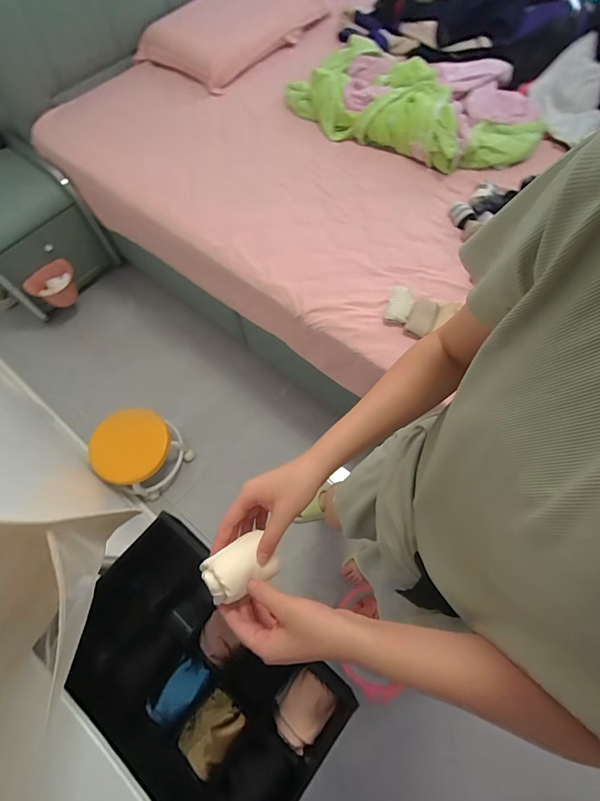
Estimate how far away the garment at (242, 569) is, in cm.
38.1
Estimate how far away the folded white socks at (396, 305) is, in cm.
98.1
